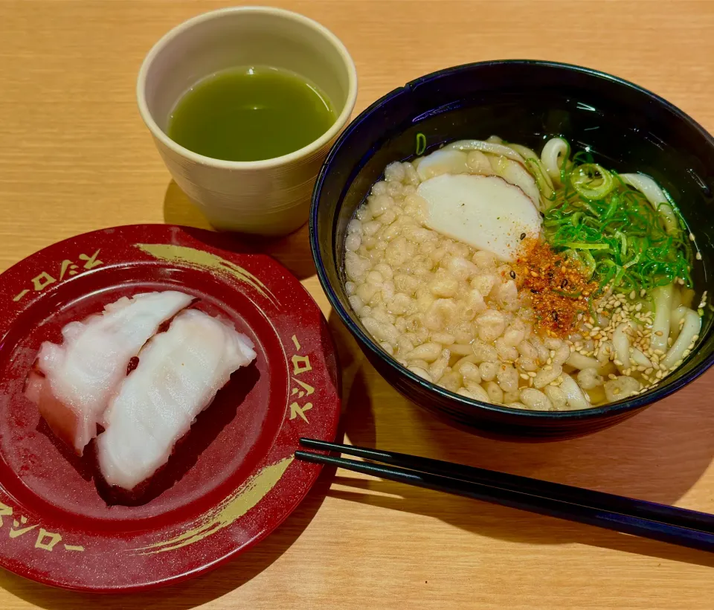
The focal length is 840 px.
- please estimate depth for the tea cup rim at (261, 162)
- 27.7 centimeters
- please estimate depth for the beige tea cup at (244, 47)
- 32.3 centimeters
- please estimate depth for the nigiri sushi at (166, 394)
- 27.4 centimeters
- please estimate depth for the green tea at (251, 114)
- 32.3 centimeters
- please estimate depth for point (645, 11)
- 38.9 centimeters
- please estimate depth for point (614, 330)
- 27.7 centimeters
